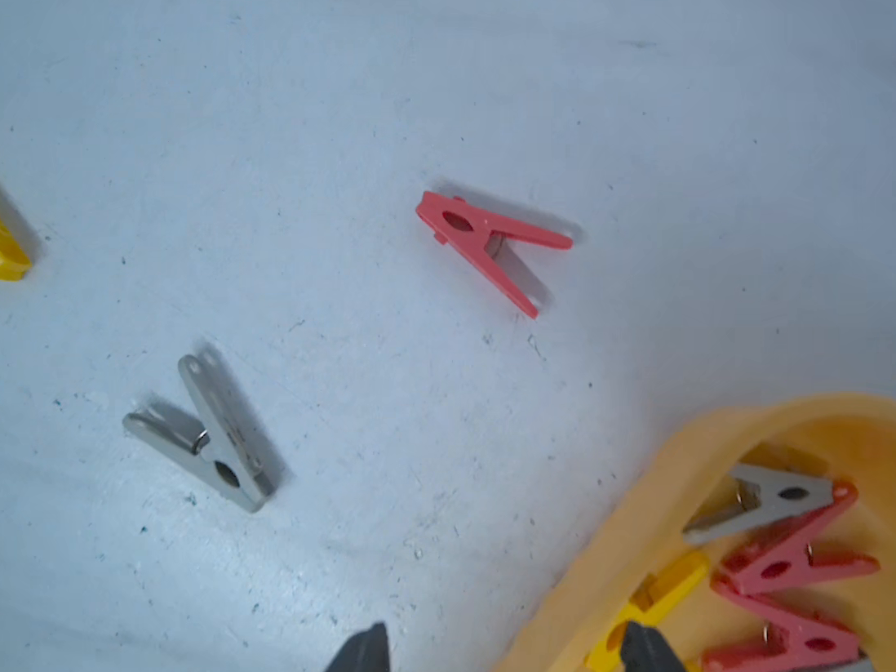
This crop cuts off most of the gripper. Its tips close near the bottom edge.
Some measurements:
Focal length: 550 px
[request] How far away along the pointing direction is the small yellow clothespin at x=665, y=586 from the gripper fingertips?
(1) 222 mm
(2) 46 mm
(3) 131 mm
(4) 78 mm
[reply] (4)
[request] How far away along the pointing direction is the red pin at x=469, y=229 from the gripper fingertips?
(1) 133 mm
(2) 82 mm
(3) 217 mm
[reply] (1)
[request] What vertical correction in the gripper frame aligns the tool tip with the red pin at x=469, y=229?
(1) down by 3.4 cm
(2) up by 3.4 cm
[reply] (2)
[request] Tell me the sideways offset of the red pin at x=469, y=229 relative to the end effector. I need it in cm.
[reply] Left by 1.6 cm.
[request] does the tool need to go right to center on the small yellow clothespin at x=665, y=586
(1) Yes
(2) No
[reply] (1)
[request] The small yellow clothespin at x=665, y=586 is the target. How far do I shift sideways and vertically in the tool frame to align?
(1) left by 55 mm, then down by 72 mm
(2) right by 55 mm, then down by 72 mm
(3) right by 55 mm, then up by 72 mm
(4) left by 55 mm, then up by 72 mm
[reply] (2)
